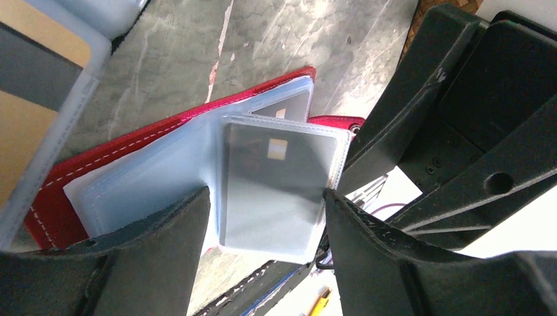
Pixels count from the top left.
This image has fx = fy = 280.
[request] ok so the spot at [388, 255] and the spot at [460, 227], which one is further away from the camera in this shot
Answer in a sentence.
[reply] The spot at [460, 227], it's more distant.
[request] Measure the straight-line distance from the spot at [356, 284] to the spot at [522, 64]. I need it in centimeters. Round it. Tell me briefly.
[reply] Straight line: 11 cm.
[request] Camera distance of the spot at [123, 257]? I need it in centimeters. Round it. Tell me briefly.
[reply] Roughly 7 cm from the viewpoint.
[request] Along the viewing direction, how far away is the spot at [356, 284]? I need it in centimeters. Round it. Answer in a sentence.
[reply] It's roughly 9 cm from the lens.
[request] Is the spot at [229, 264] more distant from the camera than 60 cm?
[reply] No.
